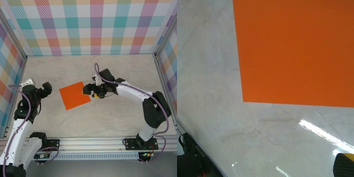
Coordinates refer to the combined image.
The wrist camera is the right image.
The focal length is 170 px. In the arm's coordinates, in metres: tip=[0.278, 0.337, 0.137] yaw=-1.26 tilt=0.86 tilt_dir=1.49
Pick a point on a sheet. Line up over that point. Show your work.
Sheet: pixel (308, 45)
Spot straight below the gripper: (343, 116)
Error right in the picture ≈ -0.041 m
Error up in the picture ≈ 0.074 m
Picture right, in the arm's axes = (cos(yaw), sin(yaw)) = (cos(-1.26), sin(-1.26)) = (0.306, -0.952)
Picture up, in the arm's axes = (-sin(yaw), cos(yaw)) = (0.952, 0.306)
Move = error right × picture right + error up × picture up = -0.041 × (0.306, -0.952) + 0.074 × (0.952, 0.306) = (0.058, 0.062) m
Target = tip + move = (0.278, 0.337) + (0.058, 0.062) = (0.336, 0.399) m
Distance to move = √(0.058² + 0.062²) = 0.085 m
Lined up before moving (within 0.02 m)? 0.085 ≥ 0.02, so no
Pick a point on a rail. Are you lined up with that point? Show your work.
Rail: pixel (205, 152)
Spot straight below the gripper: (343, 116)
Error right in the picture ≈ -0.320 m
Error up in the picture ≈ -0.157 m
Picture right, in the arm's axes = (cos(yaw), sin(yaw)) = (cos(-1.26), sin(-1.26)) = (0.306, -0.952)
Picture up, in the arm's axes = (-sin(yaw), cos(yaw)) = (0.952, 0.306)
Move = error right × picture right + error up × picture up = -0.320 × (0.306, -0.952) + (-0.157) × (0.952, 0.306) = (-0.247, 0.257) m
Target = tip + move = (0.278, 0.337) + (-0.247, 0.257) = (0.031, 0.594) m
Distance to move = √((-0.247)² + 0.257²) = 0.356 m
Lined up (within 0.02 m)? 0.356 ≥ 0.02, so no
